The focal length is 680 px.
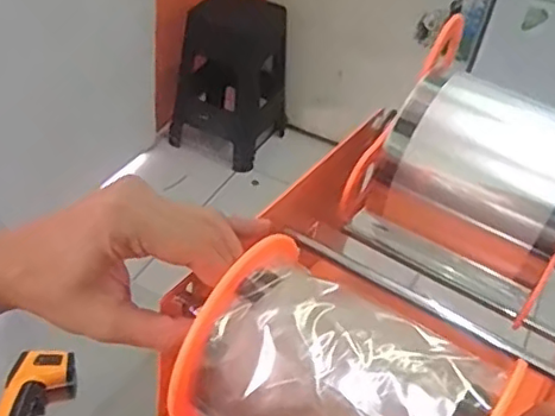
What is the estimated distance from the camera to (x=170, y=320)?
354 mm

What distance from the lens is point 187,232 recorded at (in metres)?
0.344

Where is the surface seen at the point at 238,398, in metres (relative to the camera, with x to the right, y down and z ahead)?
(-0.019, 0.090, 0.309)

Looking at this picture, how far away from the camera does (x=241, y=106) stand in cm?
271.7

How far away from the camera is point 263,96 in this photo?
267.8cm

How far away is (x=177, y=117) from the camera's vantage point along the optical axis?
8.888 ft

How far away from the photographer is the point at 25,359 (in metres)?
0.827

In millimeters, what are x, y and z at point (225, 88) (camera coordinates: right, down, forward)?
(-207, -442, 2703)

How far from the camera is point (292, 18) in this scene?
2.590 metres

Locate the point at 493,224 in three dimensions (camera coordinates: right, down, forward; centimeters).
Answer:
(15.0, 1.4, 48.6)

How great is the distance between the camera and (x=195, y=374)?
321 millimetres

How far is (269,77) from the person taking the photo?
106.33 inches

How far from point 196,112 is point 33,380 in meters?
1.983
